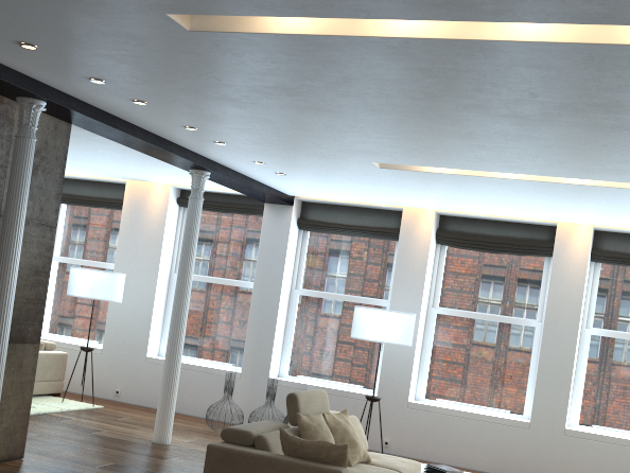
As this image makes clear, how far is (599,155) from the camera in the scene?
22.5ft

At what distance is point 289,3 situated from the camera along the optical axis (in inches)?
174

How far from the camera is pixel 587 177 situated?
25.6ft

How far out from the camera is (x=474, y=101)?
18.9 ft

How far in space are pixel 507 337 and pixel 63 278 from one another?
6.35 meters

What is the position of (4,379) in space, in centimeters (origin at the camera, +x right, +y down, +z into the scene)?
(-253, 116, 755)

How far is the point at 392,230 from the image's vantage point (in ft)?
38.8

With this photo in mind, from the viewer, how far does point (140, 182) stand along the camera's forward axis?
42.2 ft

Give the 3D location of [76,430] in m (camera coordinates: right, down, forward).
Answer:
(-2.52, 2.05, 9.79)

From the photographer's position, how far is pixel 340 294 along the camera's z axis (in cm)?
1212

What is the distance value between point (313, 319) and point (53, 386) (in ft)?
11.5

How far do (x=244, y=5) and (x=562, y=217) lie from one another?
673 centimetres

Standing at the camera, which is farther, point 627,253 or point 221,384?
point 221,384

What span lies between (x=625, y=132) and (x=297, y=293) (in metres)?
6.76

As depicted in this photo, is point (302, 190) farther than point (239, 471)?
Yes

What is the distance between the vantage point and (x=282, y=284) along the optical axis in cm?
1202

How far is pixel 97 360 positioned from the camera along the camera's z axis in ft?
41.8

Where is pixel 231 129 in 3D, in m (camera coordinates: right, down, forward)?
(-0.69, -0.88, 7.86)

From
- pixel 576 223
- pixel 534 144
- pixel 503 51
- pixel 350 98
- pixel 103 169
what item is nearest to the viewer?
pixel 503 51

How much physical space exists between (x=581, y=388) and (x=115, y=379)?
19.9 feet

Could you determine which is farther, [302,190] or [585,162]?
[302,190]

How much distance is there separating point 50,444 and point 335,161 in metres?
3.78

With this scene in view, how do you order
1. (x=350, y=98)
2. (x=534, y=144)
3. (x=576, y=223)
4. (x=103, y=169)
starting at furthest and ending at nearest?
(x=103, y=169) > (x=576, y=223) > (x=534, y=144) > (x=350, y=98)
